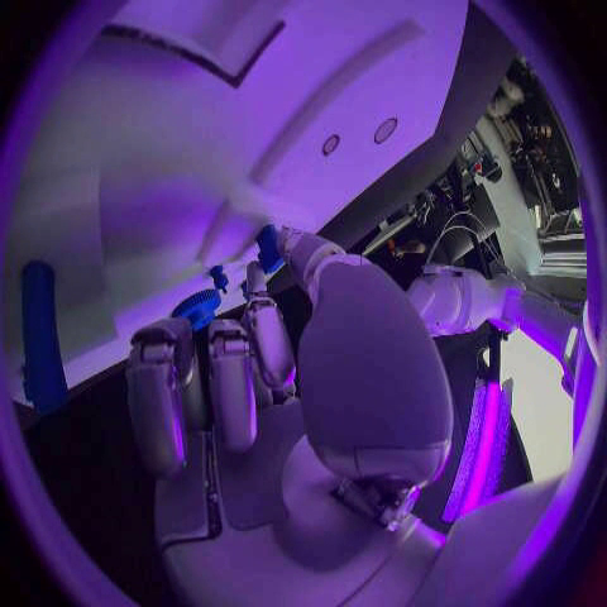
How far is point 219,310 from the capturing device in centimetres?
27.1

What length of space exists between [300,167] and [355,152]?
48mm

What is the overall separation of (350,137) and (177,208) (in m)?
0.104

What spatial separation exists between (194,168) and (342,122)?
0.075m

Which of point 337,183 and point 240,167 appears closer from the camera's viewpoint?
point 240,167

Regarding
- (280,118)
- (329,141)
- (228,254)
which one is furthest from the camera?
(228,254)

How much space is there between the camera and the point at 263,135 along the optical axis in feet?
0.205

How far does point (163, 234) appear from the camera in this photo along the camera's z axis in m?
0.071

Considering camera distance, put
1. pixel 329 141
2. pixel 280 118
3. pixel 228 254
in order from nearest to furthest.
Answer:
pixel 280 118 < pixel 329 141 < pixel 228 254

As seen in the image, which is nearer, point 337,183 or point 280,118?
point 280,118

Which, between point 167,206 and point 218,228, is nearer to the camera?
point 167,206

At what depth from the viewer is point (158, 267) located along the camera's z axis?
0.284 feet

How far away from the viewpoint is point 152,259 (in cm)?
7.7

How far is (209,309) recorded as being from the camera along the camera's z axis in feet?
0.571

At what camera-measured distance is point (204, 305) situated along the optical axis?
16.4 centimetres

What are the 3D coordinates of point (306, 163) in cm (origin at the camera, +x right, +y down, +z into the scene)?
(0.4, -6.7, 8.8)

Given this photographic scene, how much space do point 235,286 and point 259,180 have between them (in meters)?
0.158

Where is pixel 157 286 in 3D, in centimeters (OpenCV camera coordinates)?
(-10.6, -1.0, 10.0)

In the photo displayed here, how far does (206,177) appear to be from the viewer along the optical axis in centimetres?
6.4

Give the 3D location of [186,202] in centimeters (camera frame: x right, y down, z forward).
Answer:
(-5.6, -4.0, 6.7)

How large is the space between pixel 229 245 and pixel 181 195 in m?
0.055

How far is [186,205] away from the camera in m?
0.068
